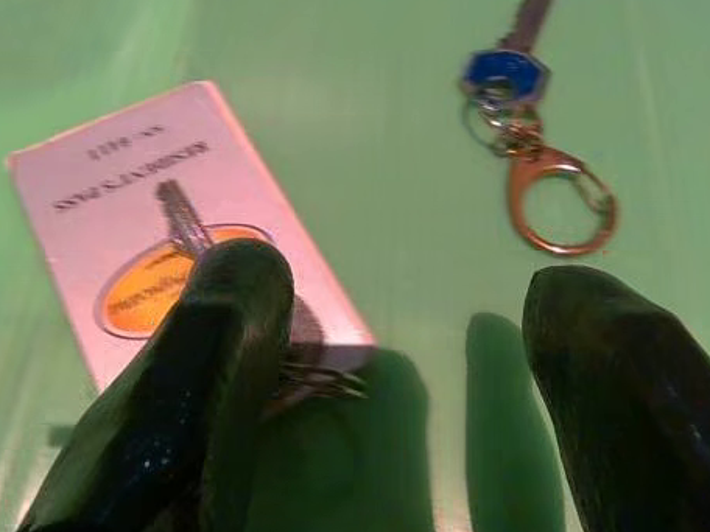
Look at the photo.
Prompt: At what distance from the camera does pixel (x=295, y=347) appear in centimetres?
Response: 12

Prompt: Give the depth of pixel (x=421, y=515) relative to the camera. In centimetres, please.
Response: 12

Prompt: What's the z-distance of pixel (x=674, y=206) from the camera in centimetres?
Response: 15

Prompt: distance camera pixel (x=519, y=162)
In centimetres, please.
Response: 15

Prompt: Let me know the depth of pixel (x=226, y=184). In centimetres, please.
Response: 13

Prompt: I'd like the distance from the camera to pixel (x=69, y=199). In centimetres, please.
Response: 13

